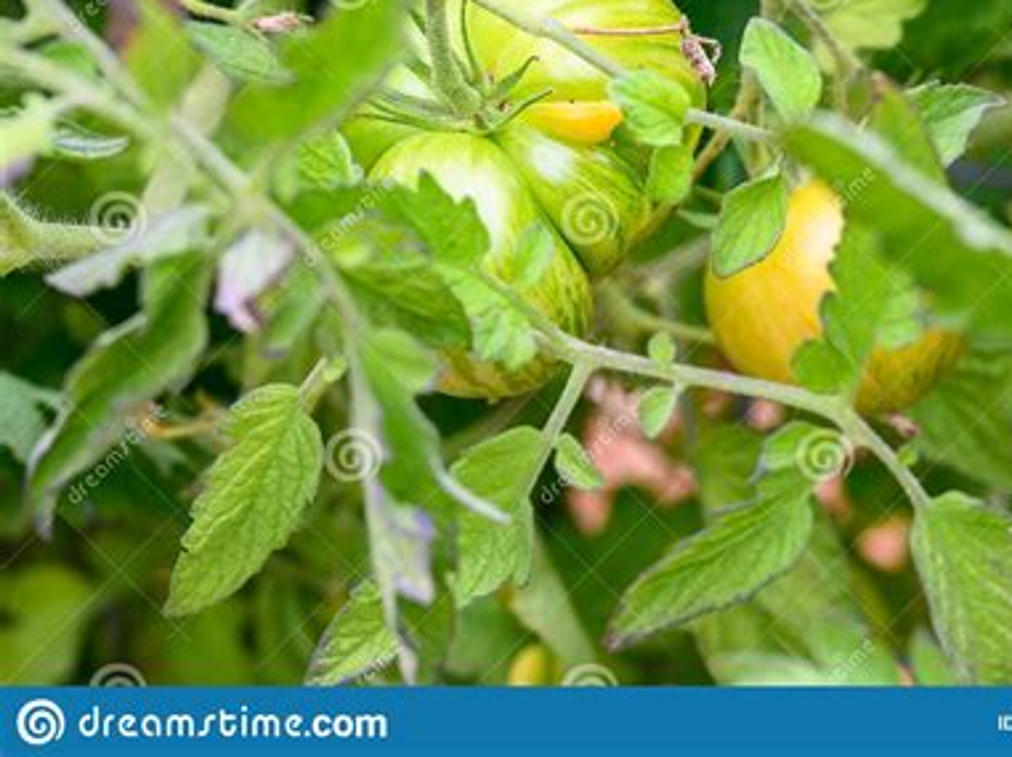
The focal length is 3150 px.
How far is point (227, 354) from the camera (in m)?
0.92
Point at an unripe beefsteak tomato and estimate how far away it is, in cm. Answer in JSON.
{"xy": [548, 136], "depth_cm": 70.2}
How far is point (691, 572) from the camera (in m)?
0.67
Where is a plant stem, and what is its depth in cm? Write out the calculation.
Location: (739, 389)
Endpoints: (535, 322), (928, 498)
Apparent span = √((928 - 535)² + (498 - 322)²) = 431 px
True span ≈ 8.9 cm
Depth = focal length · true span / apparent span = 3150 · 8.9 / 431 = 65.0 cm
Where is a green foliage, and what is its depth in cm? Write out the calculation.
Location: (248, 498)
Endpoints: (184, 614), (301, 394)
Apparent span = √((301 - 184)² + (614 - 394)²) = 249 px
True span ≈ 5.2 cm
Depth = focal length · true span / apparent span = 3150 · 5.2 / 249 = 65.8 cm
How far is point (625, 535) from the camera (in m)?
0.96
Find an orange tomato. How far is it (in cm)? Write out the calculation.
Location: (795, 317)
Endpoints: (710, 269), (928, 389)
Apparent span = √((928 - 710)² + (389 - 269)²) = 249 px
True span ≈ 6.0 cm
Depth = focal length · true span / apparent span = 3150 · 6.0 / 249 = 75.9 cm
